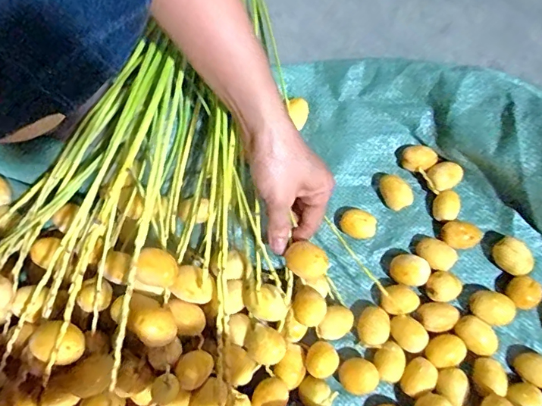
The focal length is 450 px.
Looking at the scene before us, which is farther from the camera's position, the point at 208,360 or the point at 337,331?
the point at 337,331

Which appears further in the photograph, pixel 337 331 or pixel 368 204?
pixel 368 204

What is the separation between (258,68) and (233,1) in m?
0.051

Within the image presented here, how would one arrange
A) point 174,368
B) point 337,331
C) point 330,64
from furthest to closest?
point 330,64
point 337,331
point 174,368

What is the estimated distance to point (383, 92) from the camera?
529mm

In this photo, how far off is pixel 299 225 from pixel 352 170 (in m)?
0.139

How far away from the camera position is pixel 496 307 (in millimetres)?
439

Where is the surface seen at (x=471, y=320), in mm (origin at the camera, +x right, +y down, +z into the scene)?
(198, 115, 441)

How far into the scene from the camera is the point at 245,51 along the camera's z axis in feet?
1.110

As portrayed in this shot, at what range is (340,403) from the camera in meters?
0.434

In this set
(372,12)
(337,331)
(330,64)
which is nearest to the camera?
(337,331)

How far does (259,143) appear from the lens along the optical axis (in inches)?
14.22

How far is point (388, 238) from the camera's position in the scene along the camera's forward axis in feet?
1.602

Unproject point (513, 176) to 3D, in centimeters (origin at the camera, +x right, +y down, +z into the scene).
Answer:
(24.1, -2.7, 44.7)

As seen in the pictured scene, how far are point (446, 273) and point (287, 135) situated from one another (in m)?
0.230

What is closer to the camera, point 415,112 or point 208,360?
point 208,360

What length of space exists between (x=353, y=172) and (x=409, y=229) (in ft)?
0.294

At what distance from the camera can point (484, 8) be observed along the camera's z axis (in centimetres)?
61.7

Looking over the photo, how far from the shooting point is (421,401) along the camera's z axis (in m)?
0.408

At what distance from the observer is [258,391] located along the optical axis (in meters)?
0.397

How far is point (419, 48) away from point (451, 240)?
0.278m

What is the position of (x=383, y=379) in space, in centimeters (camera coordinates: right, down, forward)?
(10.8, 16.9, 42.6)

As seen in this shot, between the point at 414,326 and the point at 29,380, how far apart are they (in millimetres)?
347
